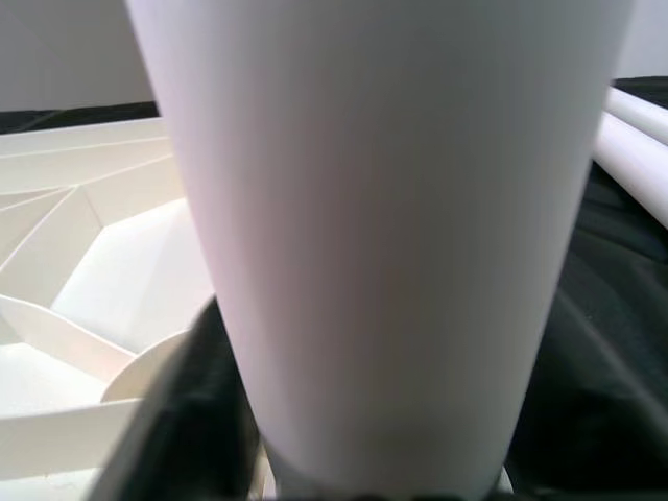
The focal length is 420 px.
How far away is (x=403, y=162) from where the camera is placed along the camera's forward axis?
45mm

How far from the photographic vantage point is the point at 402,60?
1.58 inches

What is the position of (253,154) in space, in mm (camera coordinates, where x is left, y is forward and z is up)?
(9, 48, 10)

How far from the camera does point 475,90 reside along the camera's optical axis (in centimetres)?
4.2

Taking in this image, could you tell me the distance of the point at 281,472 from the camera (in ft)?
0.221

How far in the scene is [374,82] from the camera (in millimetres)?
41

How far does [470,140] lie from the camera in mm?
44

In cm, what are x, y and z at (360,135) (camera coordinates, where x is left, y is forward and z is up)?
(-0.3, 4.4, 1.2)

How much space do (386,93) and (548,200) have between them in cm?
2.4

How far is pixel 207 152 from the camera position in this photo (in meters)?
0.051

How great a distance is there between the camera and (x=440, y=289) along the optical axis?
0.051 metres

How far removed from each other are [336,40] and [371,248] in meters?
0.022

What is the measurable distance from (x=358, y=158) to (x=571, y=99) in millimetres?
23

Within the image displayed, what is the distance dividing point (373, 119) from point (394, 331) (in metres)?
0.026

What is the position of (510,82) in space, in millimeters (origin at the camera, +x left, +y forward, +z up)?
(-17, 42, 16)

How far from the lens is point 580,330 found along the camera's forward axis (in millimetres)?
67

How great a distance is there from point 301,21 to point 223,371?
0.047m
